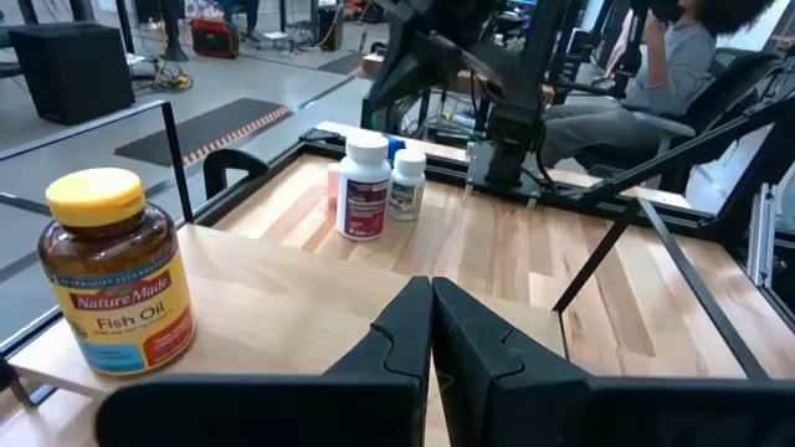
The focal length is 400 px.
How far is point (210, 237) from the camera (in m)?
0.427
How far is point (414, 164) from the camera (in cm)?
54.1
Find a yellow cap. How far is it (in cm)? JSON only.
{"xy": [95, 196], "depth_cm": 22.3}
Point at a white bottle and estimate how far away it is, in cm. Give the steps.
Location: (365, 169)
Opposite edges: (361, 240), (365, 134)
Size in the image = sqrt((365 - 361)^2 + (240 - 134)^2) = 106 px
True size: about 13.3 cm
Depth = focal length * true size / size in the image = 400 * 13.3 / 106 = 50.2 cm
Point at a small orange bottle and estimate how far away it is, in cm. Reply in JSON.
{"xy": [108, 246], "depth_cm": 23.1}
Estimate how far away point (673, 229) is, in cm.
63.5
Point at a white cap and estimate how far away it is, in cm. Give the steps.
Location: (365, 144)
Opposite edges: (345, 147), (388, 147)
Size in the image = 388 - 345 = 43 px
True size: about 5.0 cm
Depth = focal length * true size / size in the image = 400 * 5.0 / 43 = 46.5 cm
